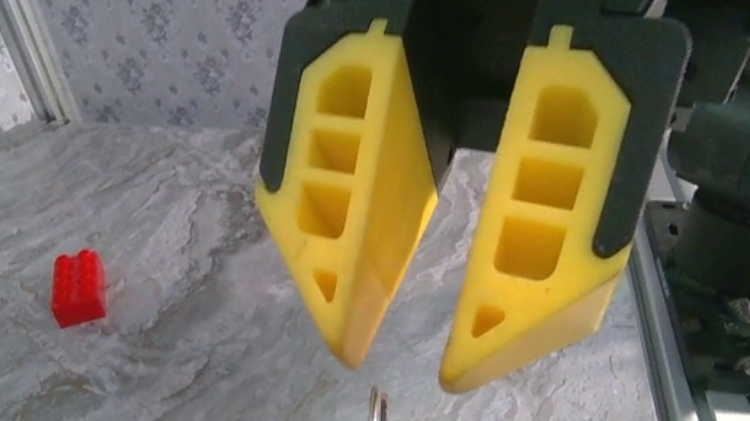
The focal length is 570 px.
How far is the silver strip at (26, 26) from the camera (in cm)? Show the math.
Physical size ≈ 5.3 cm
Edges: (3, 36), (42, 20)
Size in pixels = √((42 - 3)² + (36 - 20)²) = 42 px
Depth = focal length × physical size / size in pixels = 570 × 5.3 / 42 = 71.9 cm
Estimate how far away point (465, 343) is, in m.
0.101
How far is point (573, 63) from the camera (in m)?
0.097
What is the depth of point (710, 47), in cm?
11.7
